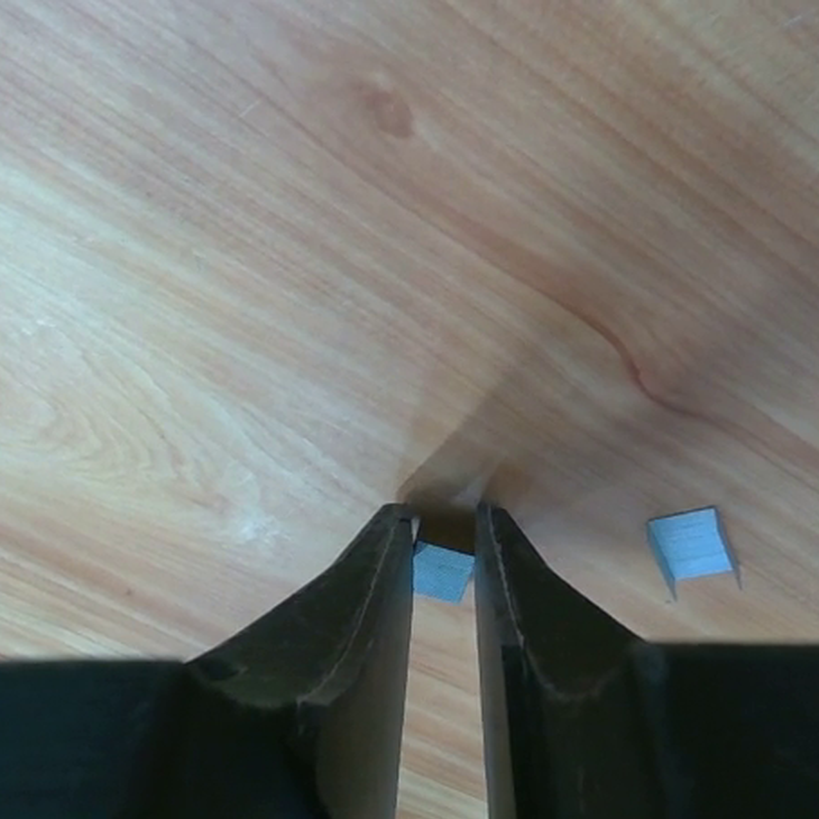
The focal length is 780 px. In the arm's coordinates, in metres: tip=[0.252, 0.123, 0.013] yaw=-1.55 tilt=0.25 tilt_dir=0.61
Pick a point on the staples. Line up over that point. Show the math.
Staples: at (442, 576)
Going straight down, the gripper lands at: (416, 511)
Offset right in the picture ≈ 0.006 m
Offset up in the picture ≈ -0.013 m
Picture right, in the arm's axes = (cos(yaw), sin(yaw)) = (cos(-1.55), sin(-1.55)) = (0.021, -1.000)
Picture up, in the arm's axes = (-sin(yaw), cos(yaw)) = (1.000, 0.021)
Move = offset right × picture right + offset up × picture up = 0.006 × (0.021, -1.000) + (-0.013) × (1.000, 0.021) = (-0.013, -0.006) m
New position = tip + move = (0.252, 0.123) + (-0.013, -0.006) = (0.239, 0.117) m
Distance to move = √((-0.013)² + (-0.006)²) = 0.014 m
Lined up before moving (within 0.02 m)? 0.014 < 0.02, so yes
